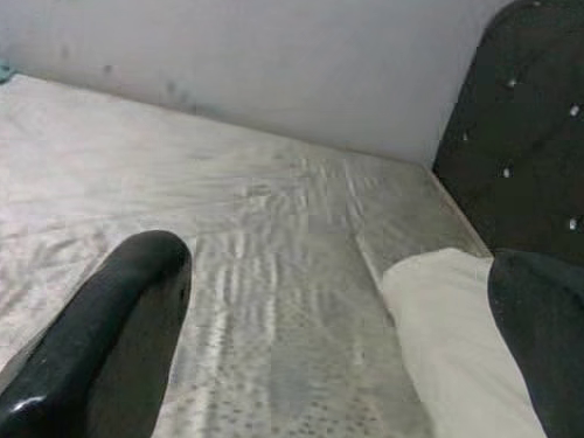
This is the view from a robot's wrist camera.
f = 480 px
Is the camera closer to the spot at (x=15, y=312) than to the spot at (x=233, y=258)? yep
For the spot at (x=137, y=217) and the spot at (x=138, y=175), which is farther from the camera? spot at (x=138, y=175)
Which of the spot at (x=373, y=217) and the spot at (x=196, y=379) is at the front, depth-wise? spot at (x=196, y=379)
